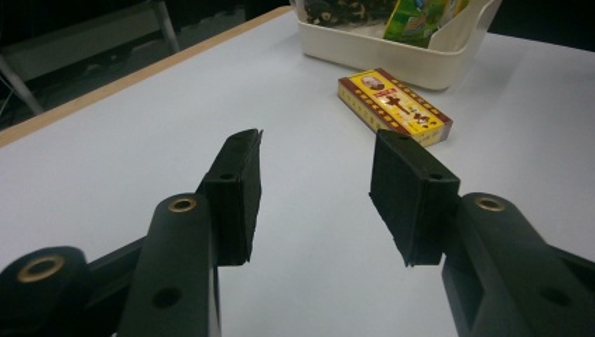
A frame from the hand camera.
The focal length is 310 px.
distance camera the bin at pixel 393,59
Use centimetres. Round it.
36 centimetres
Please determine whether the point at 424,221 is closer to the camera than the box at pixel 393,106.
yes
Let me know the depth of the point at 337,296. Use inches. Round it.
8 inches
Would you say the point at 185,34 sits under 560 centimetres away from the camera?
yes
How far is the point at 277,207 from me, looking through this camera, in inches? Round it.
10 inches
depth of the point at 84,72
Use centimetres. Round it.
184 centimetres
